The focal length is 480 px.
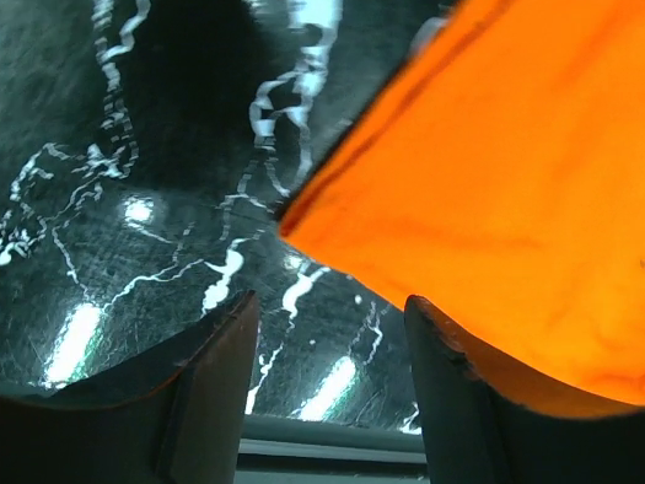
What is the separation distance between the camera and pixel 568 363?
12.34 inches

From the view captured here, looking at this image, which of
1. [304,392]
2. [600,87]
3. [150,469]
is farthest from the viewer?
[304,392]

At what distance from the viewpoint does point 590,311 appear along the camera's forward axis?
28.6cm

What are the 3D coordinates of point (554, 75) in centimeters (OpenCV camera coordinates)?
(9.0, -6.4, 18.1)

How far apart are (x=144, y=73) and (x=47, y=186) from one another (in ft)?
0.151

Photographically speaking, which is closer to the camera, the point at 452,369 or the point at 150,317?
the point at 452,369

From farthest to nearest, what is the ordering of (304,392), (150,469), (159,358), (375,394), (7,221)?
(375,394)
(304,392)
(7,221)
(159,358)
(150,469)

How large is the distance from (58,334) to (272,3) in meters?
0.138

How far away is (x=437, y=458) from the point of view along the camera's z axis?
0.105 m

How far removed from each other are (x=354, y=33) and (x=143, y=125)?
7.1 cm

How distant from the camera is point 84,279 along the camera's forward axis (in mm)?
168

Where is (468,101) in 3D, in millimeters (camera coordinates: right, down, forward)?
(54, -52, 176)

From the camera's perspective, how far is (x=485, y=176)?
0.199 meters

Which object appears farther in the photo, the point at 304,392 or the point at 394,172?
the point at 304,392

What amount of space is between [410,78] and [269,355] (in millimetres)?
134

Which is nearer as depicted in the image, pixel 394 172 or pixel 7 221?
pixel 7 221

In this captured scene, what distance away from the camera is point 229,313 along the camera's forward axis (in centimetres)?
12.2

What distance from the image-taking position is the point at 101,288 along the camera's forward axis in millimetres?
172

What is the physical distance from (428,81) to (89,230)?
12.5 centimetres

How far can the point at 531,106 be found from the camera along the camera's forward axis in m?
0.186

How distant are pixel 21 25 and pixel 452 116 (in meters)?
0.136

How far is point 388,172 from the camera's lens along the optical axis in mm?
182

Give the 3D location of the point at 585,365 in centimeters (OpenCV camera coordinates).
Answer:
(18.2, 8.5, 32.3)
